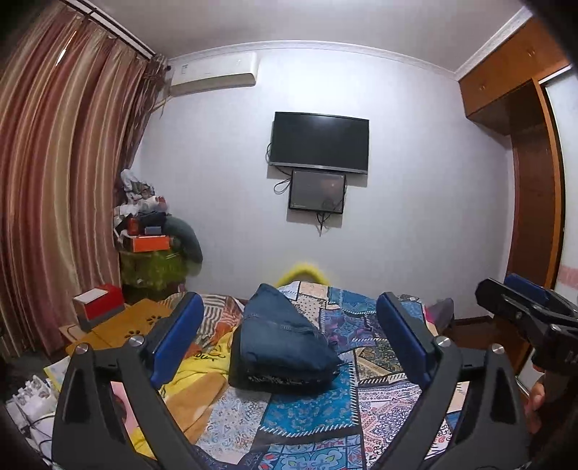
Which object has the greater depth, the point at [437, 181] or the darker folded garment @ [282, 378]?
point at [437, 181]

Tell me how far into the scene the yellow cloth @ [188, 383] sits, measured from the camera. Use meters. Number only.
0.395

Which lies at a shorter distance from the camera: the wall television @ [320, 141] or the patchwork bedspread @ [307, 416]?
patchwork bedspread

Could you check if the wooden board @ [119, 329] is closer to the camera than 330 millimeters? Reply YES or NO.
NO

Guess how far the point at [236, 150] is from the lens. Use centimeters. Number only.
163.2

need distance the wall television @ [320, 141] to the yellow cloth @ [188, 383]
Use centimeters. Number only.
157.5

